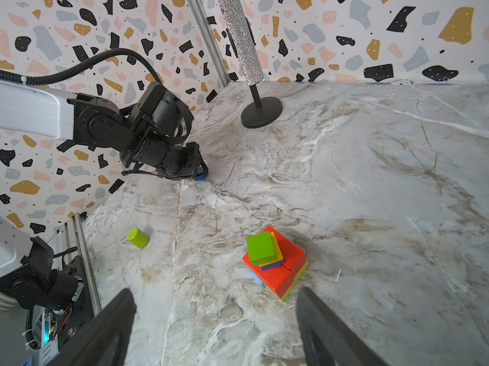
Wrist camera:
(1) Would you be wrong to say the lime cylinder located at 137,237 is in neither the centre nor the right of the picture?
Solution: No.
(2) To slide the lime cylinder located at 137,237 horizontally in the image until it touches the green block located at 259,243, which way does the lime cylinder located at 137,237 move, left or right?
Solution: Right.
